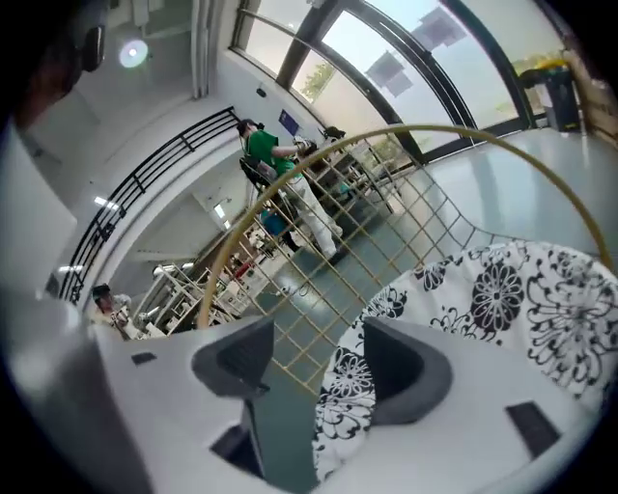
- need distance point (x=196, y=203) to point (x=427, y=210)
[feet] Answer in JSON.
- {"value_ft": 15.0}
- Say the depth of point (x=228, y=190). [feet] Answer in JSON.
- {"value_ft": 12.9}
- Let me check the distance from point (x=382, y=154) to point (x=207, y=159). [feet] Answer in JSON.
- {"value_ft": 10.1}
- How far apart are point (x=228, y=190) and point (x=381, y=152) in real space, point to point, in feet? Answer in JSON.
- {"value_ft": 13.7}
